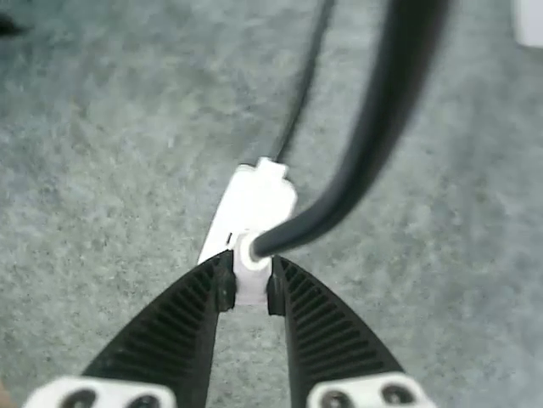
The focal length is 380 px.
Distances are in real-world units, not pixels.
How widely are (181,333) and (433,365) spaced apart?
18.2 cm

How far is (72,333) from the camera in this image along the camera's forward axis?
0.663ft

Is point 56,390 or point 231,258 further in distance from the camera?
point 231,258

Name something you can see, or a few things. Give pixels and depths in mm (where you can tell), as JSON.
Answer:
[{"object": "thin black cord", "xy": [301, 94]}, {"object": "thick black cable", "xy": [382, 128]}, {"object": "white moulded plastic plug", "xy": [254, 204], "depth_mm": 159}]

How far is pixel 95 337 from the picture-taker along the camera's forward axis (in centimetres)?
20.4

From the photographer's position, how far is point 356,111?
6.32 inches

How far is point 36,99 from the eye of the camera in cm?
15.5

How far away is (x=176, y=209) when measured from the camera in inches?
6.94

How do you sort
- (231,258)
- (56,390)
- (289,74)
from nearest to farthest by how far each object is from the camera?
(56,390)
(231,258)
(289,74)

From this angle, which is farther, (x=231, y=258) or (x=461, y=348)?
(x=461, y=348)

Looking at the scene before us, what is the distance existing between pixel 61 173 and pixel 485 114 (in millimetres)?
184

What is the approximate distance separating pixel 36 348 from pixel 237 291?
0.491ft

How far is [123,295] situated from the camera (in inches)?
7.64

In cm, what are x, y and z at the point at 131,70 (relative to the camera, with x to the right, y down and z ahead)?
(-5.9, -5.3, 15.2)

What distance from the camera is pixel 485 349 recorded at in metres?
0.219

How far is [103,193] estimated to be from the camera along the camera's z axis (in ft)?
0.565

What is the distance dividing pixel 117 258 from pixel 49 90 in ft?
0.261

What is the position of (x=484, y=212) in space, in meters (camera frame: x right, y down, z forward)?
(0.097, 0.004, 0.183)
